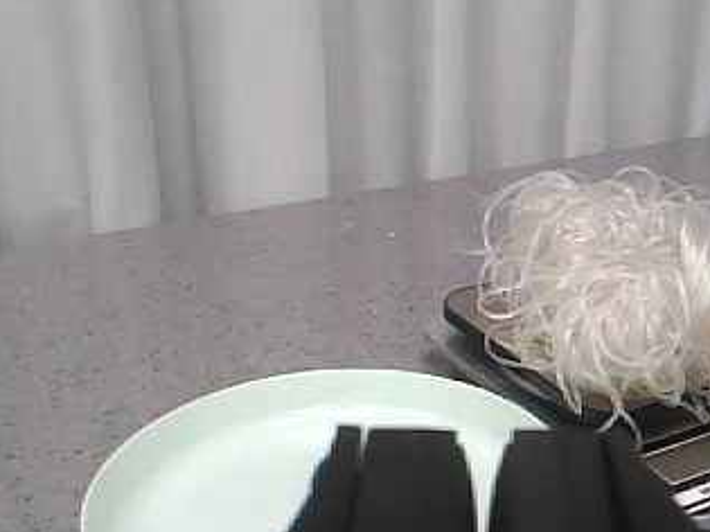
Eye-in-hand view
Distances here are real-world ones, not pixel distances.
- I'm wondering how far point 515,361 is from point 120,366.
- 209mm
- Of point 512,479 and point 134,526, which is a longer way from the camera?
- point 134,526
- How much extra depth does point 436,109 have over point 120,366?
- 271mm
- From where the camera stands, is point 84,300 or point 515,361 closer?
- point 515,361
